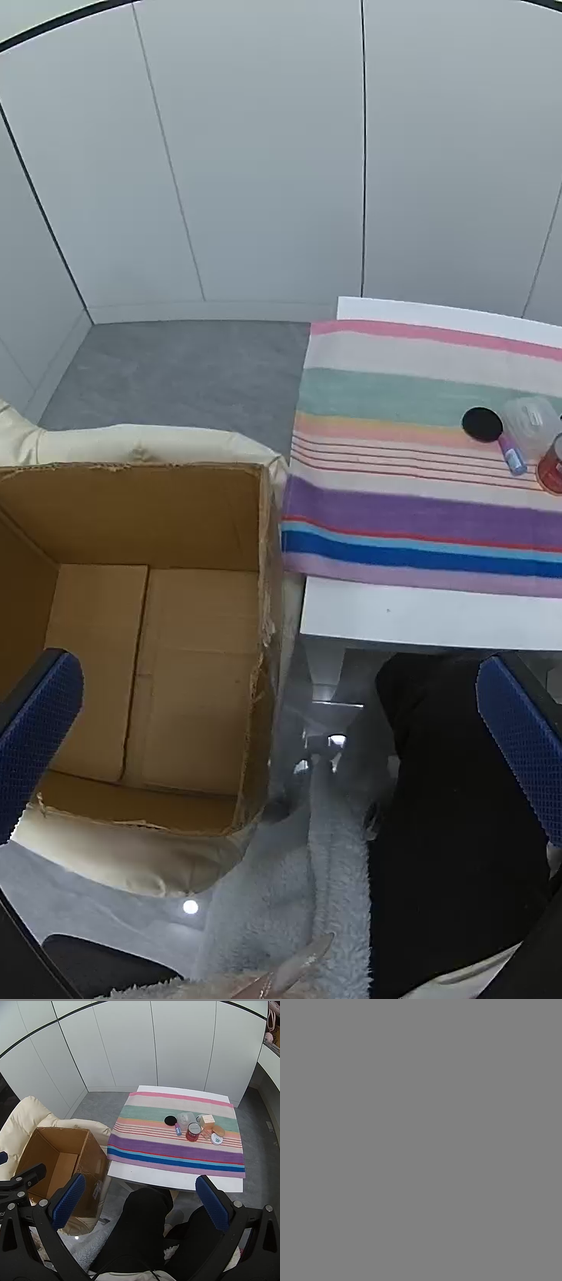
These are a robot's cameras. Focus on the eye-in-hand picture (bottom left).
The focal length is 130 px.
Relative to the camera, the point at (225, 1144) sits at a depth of 0.493m.
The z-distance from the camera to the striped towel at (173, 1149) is 0.517m.
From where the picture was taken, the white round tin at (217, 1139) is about 0.498m away.
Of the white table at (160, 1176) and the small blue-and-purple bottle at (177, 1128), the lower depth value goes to the white table.
